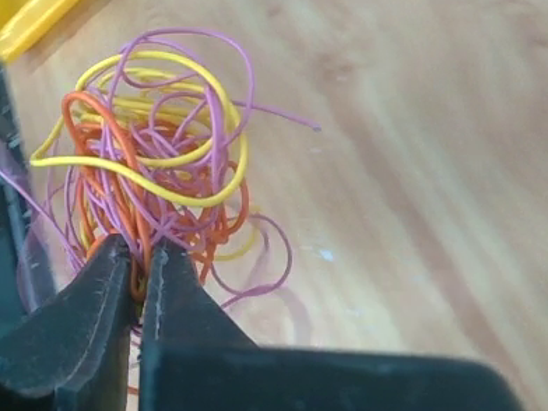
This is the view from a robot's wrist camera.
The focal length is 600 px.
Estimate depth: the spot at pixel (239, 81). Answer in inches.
17.6in
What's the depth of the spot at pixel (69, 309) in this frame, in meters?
0.091m
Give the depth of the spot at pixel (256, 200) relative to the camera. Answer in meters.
0.418m
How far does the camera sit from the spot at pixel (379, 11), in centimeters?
41.5cm
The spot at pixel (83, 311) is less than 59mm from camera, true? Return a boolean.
False
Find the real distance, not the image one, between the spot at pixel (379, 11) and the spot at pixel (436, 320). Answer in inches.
8.0in
